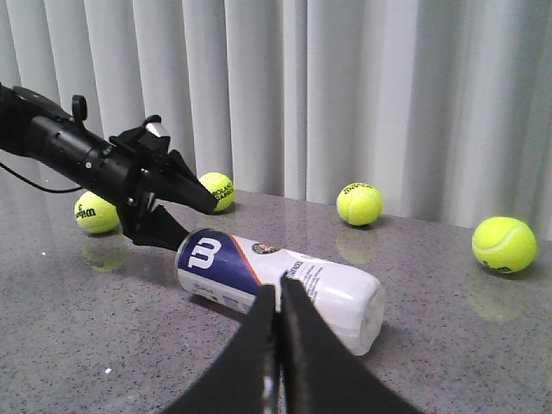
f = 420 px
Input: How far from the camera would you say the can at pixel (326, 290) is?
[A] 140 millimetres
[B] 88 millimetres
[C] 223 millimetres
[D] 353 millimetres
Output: D
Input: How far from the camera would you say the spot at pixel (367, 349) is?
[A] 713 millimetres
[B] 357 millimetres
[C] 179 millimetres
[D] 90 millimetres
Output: B
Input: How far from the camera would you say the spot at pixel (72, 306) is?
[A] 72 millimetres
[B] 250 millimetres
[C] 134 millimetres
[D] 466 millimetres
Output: D
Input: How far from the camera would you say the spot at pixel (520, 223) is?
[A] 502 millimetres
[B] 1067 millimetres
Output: A
